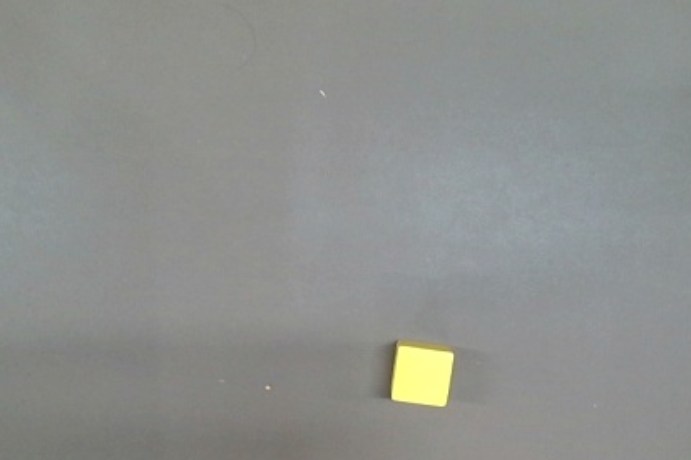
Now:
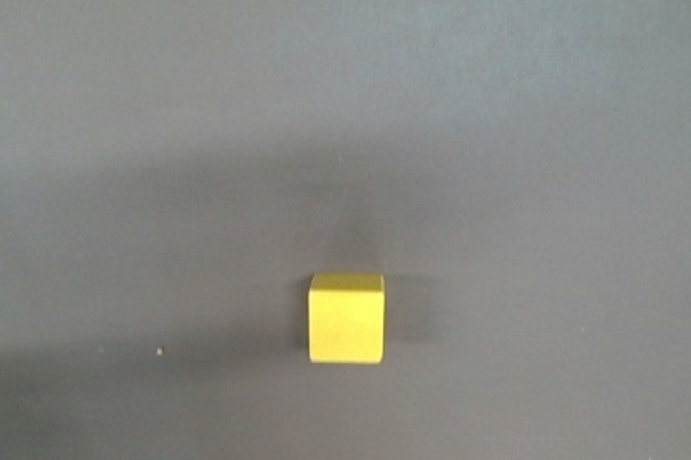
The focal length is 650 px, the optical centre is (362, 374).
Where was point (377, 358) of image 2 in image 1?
[442, 404]
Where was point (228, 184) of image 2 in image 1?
[344, 268]
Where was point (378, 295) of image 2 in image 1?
[450, 354]
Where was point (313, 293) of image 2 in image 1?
[401, 347]
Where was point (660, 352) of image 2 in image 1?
[653, 429]
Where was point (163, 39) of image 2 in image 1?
[317, 165]
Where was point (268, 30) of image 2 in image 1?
[391, 168]
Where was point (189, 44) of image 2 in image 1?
[335, 170]
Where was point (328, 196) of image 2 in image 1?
[416, 284]
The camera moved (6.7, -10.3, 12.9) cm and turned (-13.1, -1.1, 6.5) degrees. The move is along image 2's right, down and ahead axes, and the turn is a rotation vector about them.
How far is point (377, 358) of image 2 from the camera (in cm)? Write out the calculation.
Match in image 1: (442, 404)
Lens distortion: small
With the camera's turn undone = (442, 404) rotated by (13.1, 1.1, -6.5) degrees = (451, 244)
Parallax in y = 244 - 358 = -114 px
Pixels from centre = 244 - 374 = -130 px
Depth = (focal length * move down - pixels from centre * move ahead) / parallax = (650 * (-10.3) - (-130) * 12.9) / (-114) = (-6695 - (-1677)) / (-114) = -5018 / (-114) = 44.0 cm
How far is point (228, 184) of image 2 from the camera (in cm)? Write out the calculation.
Match in image 1: (344, 268)
Lens distortion: small
With the camera's turn undone = (344, 268) rotated by (13.1, 1.1, -6.5) degrees = (334, 109)
Parallax in x = 334 - 228 = 106 px
Pixels from centre = 334 - 362 = -28 px
Depth = (focal length * move right - pixels from centre * move ahead) / parallax = (650 * 6.7 - (-28) * 12.9) / 106 = (4355 - (-361.2)) / 106 = 4716.2 / 106 = 44.5 cm
